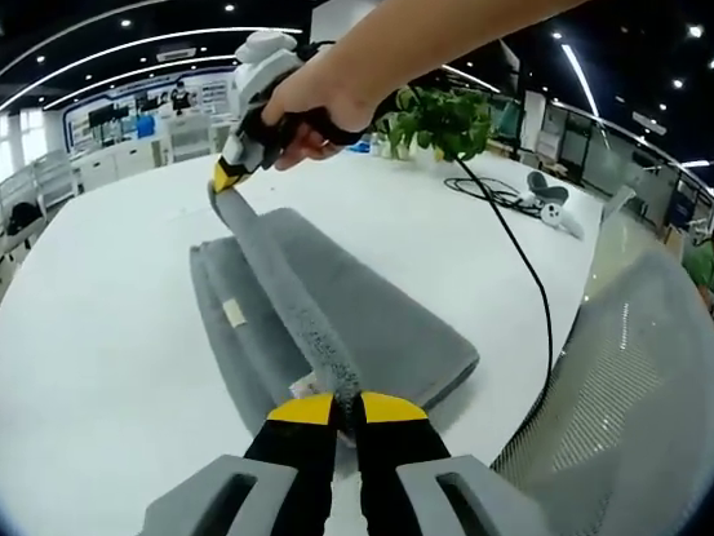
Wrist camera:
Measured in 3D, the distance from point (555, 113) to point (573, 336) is 706.7 cm.
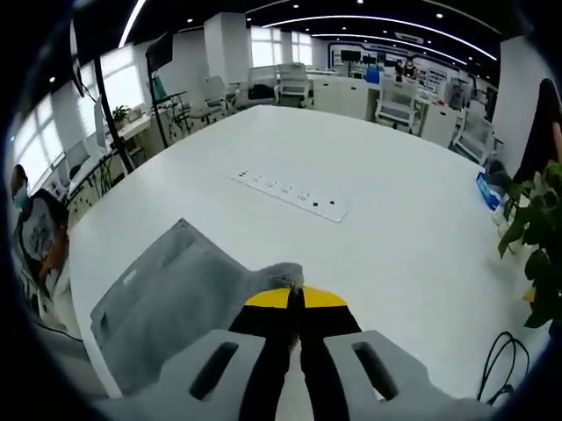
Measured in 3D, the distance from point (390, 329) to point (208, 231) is 33.8 cm.
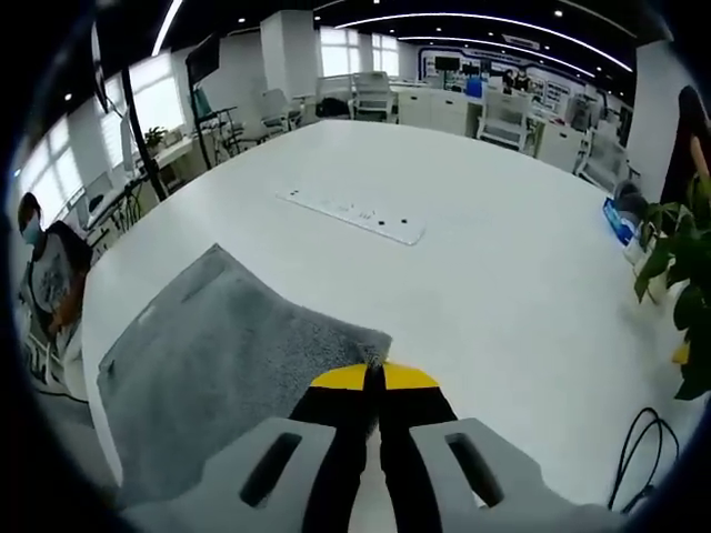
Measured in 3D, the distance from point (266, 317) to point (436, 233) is 24.9 cm.
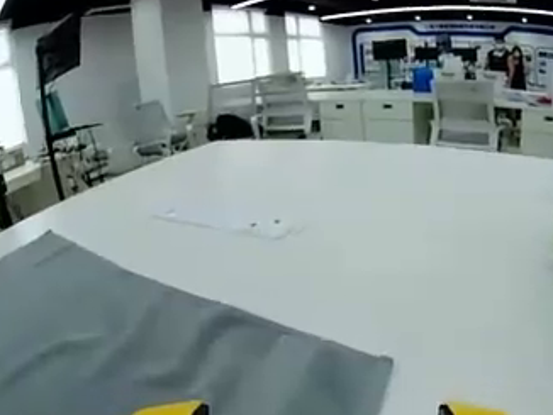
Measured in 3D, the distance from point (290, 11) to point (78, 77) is 427.6 cm.
